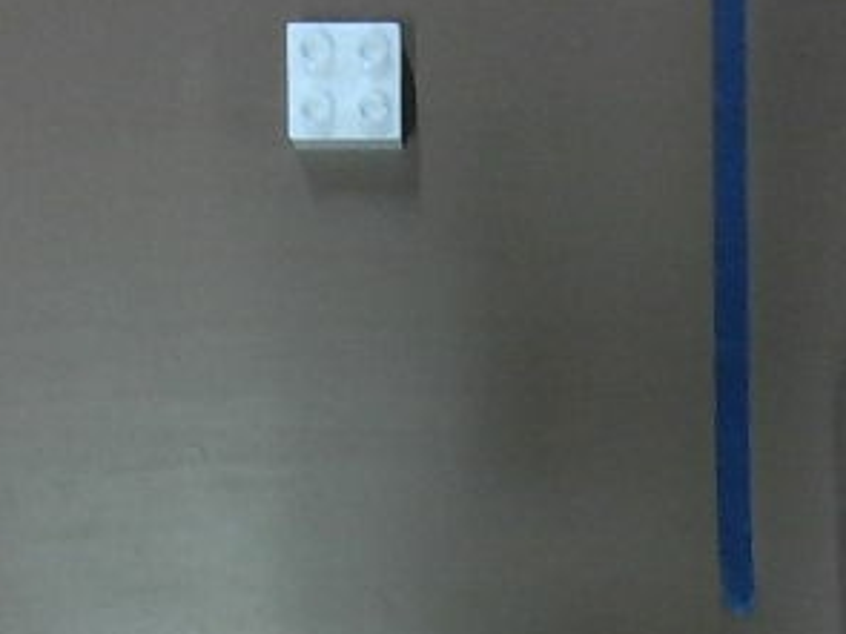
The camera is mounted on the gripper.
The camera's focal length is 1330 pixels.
> Exceeds 6.2 cm in width: the block? Return a boolean.
false
> Tell me the distance from the viewpoint to the block. [centimetres]
37.7 cm
